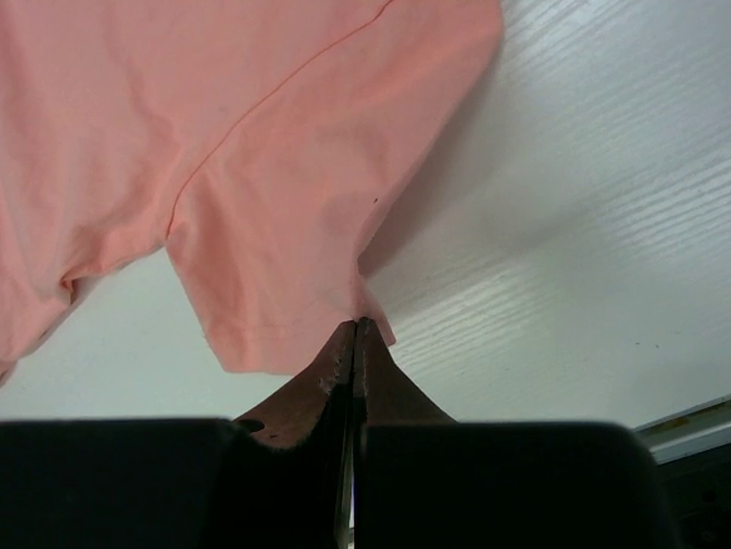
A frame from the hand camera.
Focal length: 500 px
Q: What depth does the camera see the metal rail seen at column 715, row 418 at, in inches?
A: 8.7 in
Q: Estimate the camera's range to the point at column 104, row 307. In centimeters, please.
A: 31.7 cm
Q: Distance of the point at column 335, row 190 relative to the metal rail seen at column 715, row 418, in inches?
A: 8.0 in
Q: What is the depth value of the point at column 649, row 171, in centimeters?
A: 20.0 cm
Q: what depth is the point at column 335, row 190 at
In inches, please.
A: 9.4 in
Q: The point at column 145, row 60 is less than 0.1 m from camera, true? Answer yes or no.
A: no
